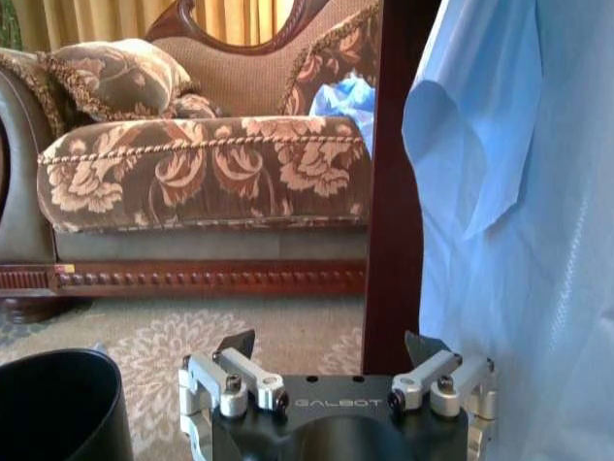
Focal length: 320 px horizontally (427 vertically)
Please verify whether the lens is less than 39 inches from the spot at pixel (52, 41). no
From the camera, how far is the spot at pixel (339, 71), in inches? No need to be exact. 55 inches
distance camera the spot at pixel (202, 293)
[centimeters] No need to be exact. 99 centimeters
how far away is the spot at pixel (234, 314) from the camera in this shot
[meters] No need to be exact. 1.05 meters
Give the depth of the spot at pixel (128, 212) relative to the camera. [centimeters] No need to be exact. 84 centimeters
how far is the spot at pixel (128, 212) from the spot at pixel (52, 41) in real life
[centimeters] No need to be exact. 221 centimeters
